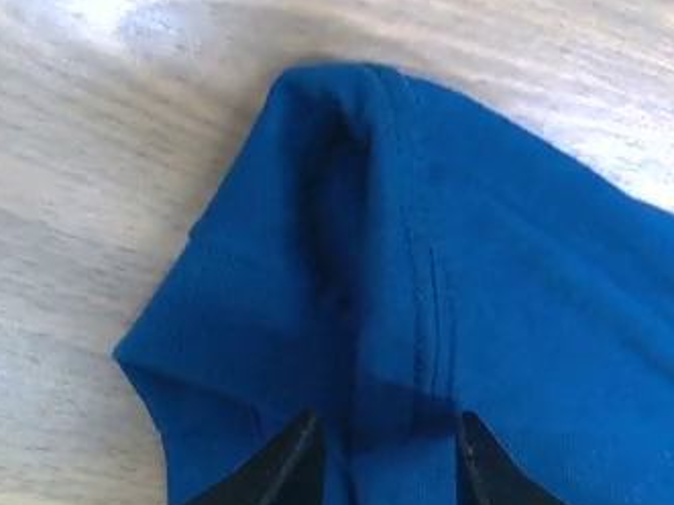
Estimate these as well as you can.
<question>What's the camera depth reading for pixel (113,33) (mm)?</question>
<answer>144</answer>
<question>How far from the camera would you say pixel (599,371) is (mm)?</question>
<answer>165</answer>
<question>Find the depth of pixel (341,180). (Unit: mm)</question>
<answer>150</answer>
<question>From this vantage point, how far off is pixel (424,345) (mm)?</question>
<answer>156</answer>
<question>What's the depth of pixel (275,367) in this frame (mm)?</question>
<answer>154</answer>
